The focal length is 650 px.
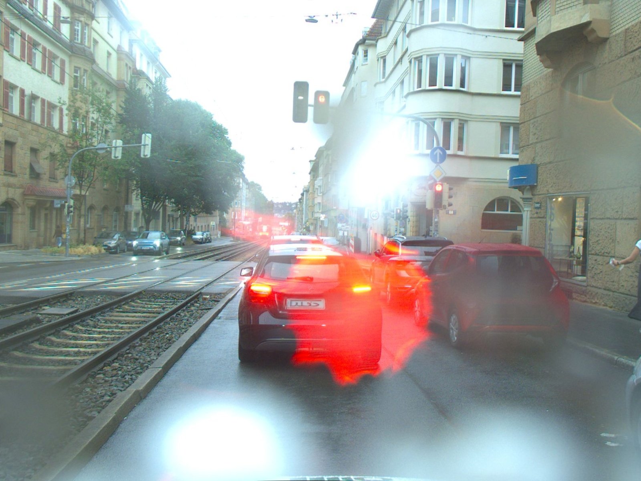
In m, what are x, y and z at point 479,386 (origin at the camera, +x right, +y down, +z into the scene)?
(2.21, 1.92, 9.03)

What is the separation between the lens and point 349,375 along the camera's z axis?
294 inches

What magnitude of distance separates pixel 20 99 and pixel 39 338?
3277 centimetres

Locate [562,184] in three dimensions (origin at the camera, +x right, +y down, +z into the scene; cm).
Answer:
(616, -135, 1661)

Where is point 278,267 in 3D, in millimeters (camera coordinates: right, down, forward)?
(-497, 311, 7630)

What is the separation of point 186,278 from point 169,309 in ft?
24.5

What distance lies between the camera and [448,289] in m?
9.89

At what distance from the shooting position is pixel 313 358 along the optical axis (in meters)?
7.54

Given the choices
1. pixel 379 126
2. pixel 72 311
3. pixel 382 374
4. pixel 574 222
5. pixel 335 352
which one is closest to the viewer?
pixel 382 374

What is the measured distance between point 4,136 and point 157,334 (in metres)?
30.6

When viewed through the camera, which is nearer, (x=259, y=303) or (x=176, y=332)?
(x=259, y=303)

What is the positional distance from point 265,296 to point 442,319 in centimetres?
369

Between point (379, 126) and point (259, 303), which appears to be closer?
point (259, 303)

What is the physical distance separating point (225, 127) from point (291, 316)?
7400 centimetres

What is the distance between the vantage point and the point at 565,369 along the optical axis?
790 centimetres

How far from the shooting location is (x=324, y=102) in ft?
71.8

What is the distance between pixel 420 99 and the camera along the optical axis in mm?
34480

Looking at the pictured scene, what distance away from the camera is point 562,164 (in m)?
16.6

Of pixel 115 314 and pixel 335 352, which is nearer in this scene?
pixel 335 352

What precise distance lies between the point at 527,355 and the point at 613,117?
7.35 m

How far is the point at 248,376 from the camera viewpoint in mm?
7338

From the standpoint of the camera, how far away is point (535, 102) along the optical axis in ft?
61.0

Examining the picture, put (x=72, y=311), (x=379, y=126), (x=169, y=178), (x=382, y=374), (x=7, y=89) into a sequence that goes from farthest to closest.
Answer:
(x=169, y=178) > (x=379, y=126) > (x=7, y=89) > (x=72, y=311) > (x=382, y=374)
